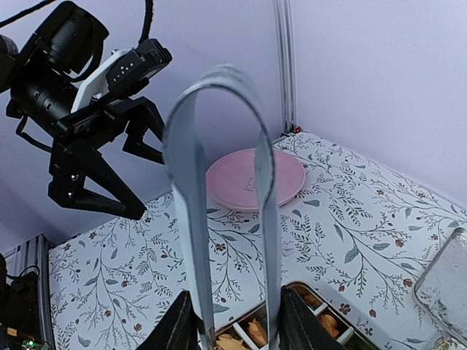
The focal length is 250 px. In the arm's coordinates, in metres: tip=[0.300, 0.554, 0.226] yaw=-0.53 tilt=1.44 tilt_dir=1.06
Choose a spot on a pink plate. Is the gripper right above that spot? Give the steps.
Pink plate: pixel (230, 181)
Spot straight below the gripper: (237, 300)
Error right in the picture ≈ -0.036 m
Error up in the picture ≈ 0.372 m
Picture right, in the arm's axes = (cos(yaw), sin(yaw)) = (cos(-0.53), sin(-0.53)) = (0.863, -0.506)
Picture up, in the arm's axes = (-sin(yaw), cos(yaw)) = (0.506, 0.863)
Move = error right × picture right + error up × picture up = -0.036 × (0.863, -0.506) + 0.372 × (0.506, 0.863) = (0.157, 0.339) m
Goal = tip + move = (0.300, 0.554) + (0.157, 0.339) = (0.457, 0.893) m
Distance to move = √(0.157² + 0.339²) = 0.374 m
Lined up (within 0.02 m)? 0.374 ≥ 0.02, so no
